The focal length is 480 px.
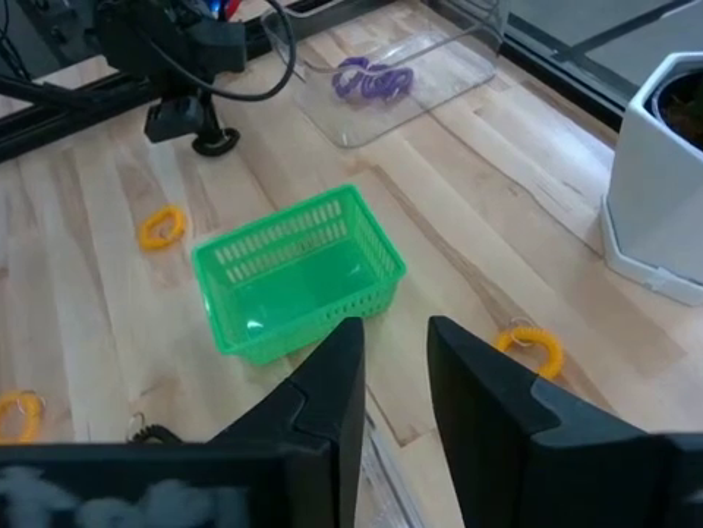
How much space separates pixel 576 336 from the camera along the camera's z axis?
36.9cm

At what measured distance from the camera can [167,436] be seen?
1.210 feet

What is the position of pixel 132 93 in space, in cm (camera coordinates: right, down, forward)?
(-29.5, -23.0, 64.2)

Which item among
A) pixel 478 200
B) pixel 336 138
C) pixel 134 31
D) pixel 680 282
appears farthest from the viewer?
pixel 336 138

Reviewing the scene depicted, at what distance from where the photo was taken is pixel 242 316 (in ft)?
1.392

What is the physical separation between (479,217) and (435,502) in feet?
0.831

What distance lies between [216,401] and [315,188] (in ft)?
0.782

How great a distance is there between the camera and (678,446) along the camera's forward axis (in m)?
0.036

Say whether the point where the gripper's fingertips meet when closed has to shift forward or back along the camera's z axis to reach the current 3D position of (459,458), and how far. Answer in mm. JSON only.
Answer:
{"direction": "back", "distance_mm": 23}

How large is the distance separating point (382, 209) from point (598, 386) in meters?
0.247

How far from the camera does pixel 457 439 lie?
0.086m

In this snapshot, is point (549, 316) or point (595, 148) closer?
point (549, 316)

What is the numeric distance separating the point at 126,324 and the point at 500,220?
36.0cm

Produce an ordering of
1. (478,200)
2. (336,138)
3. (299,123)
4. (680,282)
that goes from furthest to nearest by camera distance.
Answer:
(299,123), (336,138), (478,200), (680,282)

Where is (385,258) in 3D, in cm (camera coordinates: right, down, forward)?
(2.8, -0.4, 38.9)

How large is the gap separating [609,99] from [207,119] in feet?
1.412

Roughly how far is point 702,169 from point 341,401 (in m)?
0.305

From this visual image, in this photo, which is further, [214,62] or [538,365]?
[214,62]

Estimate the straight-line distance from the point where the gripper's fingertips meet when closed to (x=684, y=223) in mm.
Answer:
297

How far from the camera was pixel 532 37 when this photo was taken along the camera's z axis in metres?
2.157

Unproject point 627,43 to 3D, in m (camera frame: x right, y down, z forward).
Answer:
(1.204, -0.961, 2.028)

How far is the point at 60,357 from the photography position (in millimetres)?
429

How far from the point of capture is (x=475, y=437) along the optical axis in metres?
0.077

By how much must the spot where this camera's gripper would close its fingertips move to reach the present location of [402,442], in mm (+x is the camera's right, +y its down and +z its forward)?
(24, 111, 234)

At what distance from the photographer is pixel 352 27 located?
0.695 meters

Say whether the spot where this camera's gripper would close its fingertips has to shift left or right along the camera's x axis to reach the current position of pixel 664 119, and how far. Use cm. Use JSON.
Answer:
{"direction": "right", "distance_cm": 20.6}
